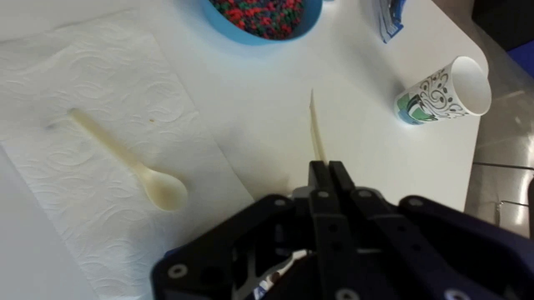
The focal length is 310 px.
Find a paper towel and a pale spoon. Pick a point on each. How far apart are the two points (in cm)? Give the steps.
Paper towel: at (84, 75), depth ≈ 32.2 cm
Pale spoon: at (162, 189), depth ≈ 32.8 cm
Gap in the image plane ≈ 14.5 cm
Depth gap = 32.8 - 32.2 = 0.6 cm
Straight-line distance = √(gap in the image plane² + depth gap²) = √(14.5² + 0.6²) = 14.5 cm
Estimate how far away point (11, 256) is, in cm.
27.1
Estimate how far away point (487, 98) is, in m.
0.43
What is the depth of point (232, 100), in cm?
39.2
